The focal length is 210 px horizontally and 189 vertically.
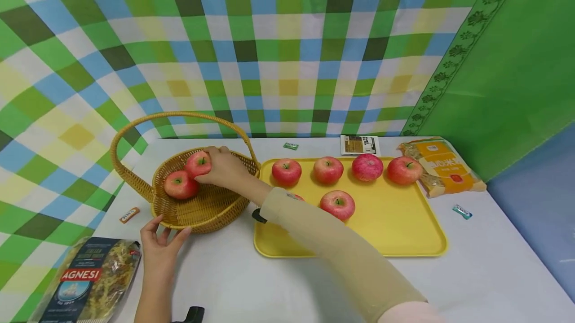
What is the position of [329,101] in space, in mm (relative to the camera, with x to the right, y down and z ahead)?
(135, -199, 618)

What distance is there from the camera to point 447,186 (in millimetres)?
553

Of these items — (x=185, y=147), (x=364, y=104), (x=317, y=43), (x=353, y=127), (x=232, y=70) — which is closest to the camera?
(x=317, y=43)

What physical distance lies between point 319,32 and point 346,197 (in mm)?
416

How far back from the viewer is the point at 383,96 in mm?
609

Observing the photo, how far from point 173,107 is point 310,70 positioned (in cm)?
43.5

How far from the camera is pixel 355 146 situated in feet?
2.203

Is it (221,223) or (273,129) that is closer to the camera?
(221,223)

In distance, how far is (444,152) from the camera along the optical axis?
61.2 cm

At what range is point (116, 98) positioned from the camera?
560mm

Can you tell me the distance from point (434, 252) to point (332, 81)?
512 mm

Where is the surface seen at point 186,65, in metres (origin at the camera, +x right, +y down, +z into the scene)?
(-0.254, -0.280, 0.551)

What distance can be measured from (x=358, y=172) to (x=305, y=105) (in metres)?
0.264

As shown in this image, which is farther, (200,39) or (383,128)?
(383,128)

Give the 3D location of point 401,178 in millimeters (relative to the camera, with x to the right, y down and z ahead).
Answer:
(306, 47, 549)

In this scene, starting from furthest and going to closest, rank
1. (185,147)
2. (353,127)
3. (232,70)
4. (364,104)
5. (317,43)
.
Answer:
(185,147) > (353,127) > (364,104) > (232,70) > (317,43)

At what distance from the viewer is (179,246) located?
40.1 centimetres

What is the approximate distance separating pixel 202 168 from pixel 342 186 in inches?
14.61

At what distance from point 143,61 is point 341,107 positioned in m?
0.547

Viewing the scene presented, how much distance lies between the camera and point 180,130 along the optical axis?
2.343 ft

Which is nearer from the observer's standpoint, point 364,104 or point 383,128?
point 364,104

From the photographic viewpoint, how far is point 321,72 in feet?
1.783

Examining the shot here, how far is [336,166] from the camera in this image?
0.544 meters
